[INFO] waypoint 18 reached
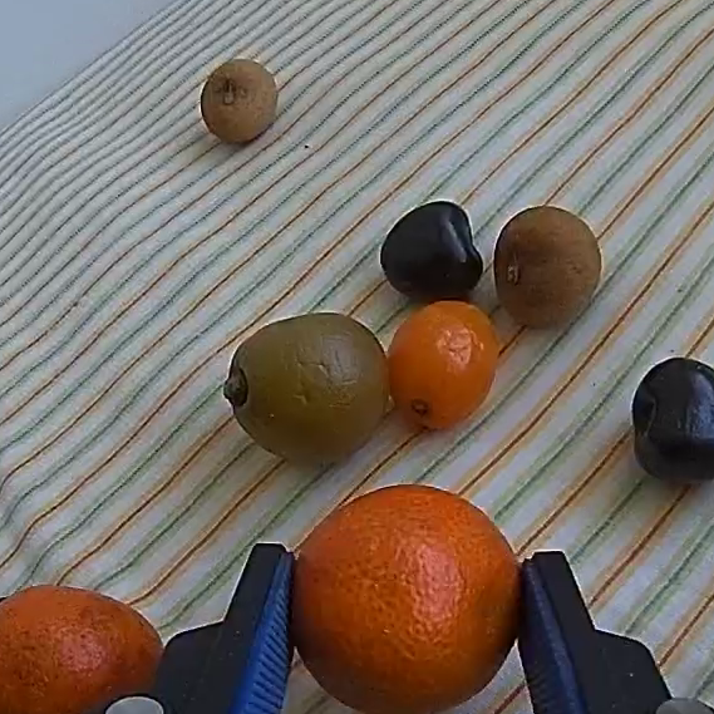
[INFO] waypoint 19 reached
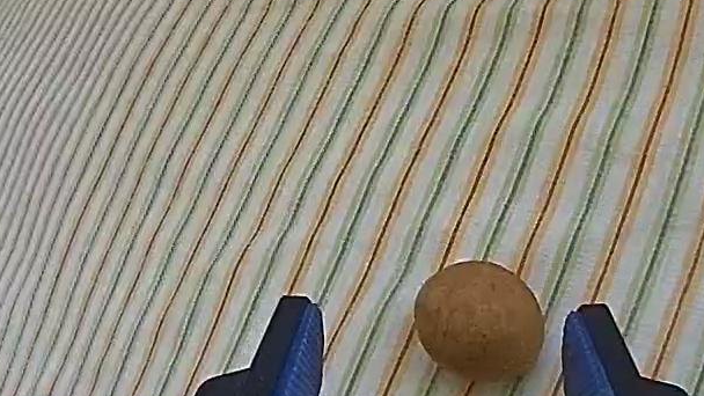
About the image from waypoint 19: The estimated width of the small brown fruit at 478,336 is 1.1 in.
